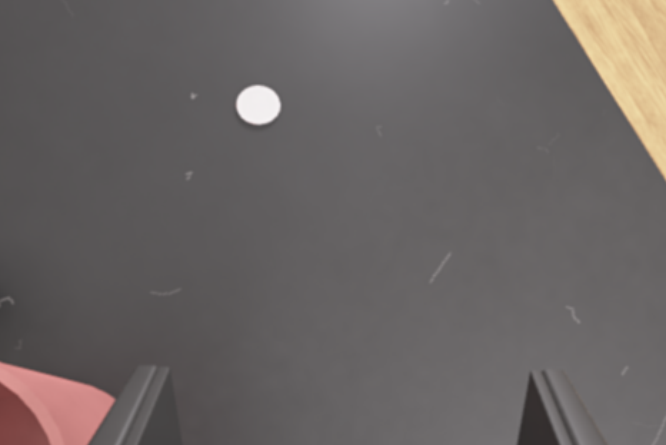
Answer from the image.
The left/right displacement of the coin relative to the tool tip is 1.8 inches left.
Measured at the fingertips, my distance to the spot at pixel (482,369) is 6.6 inches.
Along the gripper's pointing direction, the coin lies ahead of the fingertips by 8.1 inches.
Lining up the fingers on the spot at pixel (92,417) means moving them 3.3 inches left and 2.1 inches down.
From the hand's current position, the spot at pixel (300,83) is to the left.
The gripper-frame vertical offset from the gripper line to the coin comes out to 0.3 inches up.
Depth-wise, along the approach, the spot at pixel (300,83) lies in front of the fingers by 8.7 inches.
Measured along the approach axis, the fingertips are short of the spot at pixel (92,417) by 2.2 inches.
